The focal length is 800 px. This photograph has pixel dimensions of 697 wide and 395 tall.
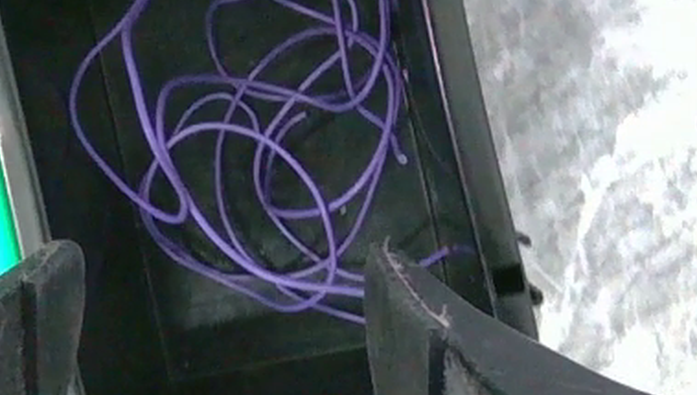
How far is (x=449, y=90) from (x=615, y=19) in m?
0.105

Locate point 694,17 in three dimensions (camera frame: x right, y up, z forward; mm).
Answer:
(110, 58, 269)

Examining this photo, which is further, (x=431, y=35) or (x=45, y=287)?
(x=431, y=35)

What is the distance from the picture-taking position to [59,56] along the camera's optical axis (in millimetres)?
223

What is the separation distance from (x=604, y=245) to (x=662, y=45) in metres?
0.068

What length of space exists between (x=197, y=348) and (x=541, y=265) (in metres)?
0.119

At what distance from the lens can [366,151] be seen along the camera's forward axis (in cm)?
26.6

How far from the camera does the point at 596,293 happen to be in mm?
275

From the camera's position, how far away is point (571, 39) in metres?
0.269

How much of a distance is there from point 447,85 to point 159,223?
4.80 inches

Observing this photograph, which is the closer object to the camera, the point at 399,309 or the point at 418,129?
the point at 399,309

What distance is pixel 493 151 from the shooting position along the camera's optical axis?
0.629ft

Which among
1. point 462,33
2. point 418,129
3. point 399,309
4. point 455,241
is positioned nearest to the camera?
point 399,309

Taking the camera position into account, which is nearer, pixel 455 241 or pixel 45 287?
pixel 45 287

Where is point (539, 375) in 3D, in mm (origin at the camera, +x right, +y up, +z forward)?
(19, -18, 87)

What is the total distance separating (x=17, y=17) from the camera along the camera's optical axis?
0.643ft

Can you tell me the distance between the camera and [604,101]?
27.1cm

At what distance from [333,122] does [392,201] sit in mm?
33

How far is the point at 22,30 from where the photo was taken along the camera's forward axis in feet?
0.651

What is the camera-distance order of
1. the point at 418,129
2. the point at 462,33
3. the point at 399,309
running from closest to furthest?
1. the point at 399,309
2. the point at 462,33
3. the point at 418,129

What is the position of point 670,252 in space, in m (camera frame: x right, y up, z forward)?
(0.103, -0.018, 0.274)

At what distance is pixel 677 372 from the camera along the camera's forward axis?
27.7 cm

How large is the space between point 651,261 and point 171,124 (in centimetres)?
16.5
